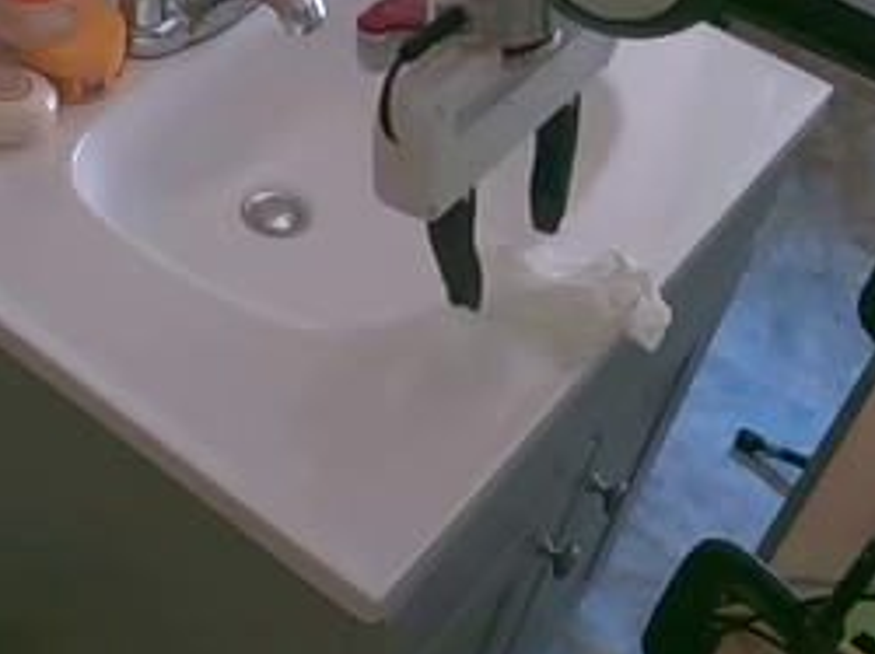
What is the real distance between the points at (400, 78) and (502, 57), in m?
0.070
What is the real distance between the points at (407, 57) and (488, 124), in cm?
7.7
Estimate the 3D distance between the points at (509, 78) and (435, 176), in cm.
7.5
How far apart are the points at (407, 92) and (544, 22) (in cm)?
8.0
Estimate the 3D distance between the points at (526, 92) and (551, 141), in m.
0.075
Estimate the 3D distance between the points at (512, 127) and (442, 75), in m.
0.081
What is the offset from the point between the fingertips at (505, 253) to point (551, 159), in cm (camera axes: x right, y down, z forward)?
2.6, -5.7, -1.0
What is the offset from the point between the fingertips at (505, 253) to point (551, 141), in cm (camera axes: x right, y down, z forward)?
2.5, -6.7, -1.7
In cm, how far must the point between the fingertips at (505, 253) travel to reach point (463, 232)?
8.2
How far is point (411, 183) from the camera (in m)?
0.698
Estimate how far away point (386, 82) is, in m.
0.670
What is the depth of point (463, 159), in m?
0.718
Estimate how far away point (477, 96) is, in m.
0.714
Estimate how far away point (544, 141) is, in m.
0.819
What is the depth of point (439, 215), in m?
0.761
